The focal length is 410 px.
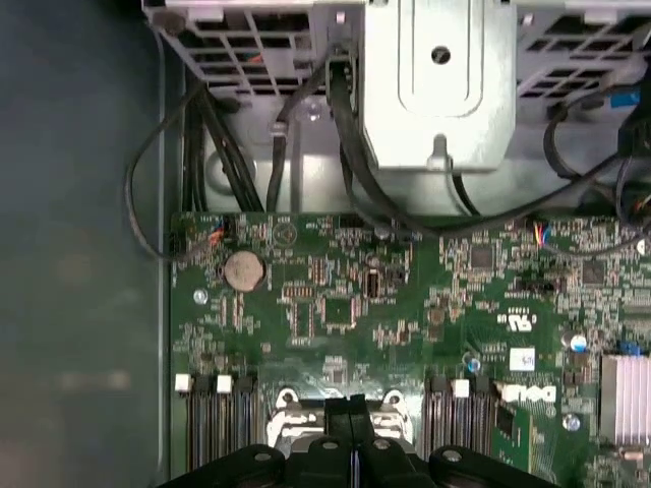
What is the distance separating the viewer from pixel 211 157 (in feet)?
0.74

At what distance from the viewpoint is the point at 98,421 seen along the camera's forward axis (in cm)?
15.1

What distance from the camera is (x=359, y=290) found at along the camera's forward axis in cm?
21.0

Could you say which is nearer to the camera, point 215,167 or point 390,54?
point 390,54

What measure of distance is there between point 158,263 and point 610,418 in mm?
242

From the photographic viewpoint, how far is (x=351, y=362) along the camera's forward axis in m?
0.21

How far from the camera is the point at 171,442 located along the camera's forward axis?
0.694 feet

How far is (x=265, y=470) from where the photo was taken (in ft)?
0.31

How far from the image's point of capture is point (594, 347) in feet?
0.68

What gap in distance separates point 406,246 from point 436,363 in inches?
2.48

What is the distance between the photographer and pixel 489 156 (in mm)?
127

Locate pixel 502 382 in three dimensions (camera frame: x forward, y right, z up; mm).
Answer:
(207, 93, -69)

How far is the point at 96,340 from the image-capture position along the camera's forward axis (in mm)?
150

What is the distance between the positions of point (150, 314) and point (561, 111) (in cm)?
22.5

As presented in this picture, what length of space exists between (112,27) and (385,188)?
0.14 metres

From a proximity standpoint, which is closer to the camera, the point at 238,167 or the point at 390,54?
the point at 390,54

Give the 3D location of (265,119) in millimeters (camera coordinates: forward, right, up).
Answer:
(227, -32, 72)

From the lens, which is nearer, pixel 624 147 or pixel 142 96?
pixel 624 147

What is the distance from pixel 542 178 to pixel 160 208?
204 mm

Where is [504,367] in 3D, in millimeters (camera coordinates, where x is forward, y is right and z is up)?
(209, 94, -62)

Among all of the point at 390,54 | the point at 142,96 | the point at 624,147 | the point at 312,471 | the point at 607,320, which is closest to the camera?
the point at 312,471

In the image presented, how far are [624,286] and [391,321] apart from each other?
12.2cm

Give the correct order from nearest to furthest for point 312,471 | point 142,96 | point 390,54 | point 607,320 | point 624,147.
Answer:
point 312,471, point 390,54, point 624,147, point 142,96, point 607,320
